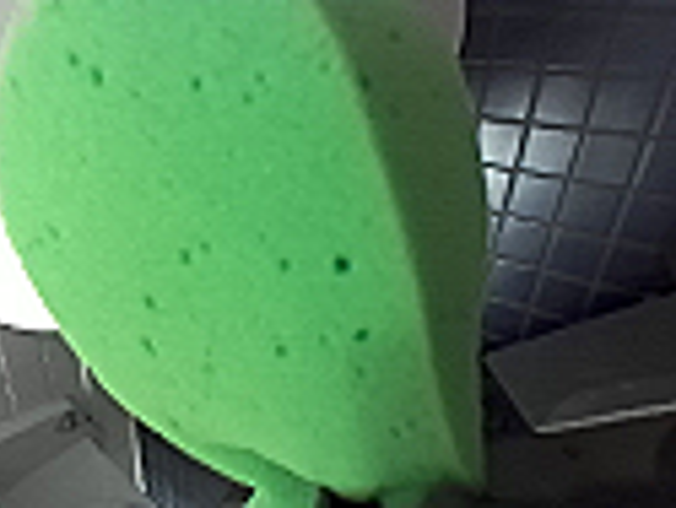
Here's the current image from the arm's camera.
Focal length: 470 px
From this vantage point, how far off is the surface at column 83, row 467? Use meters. approximately 0.979 m
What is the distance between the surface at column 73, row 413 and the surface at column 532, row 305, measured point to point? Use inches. approximately 38.3 in
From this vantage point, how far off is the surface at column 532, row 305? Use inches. approximately 22.1 in
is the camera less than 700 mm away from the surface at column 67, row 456 no
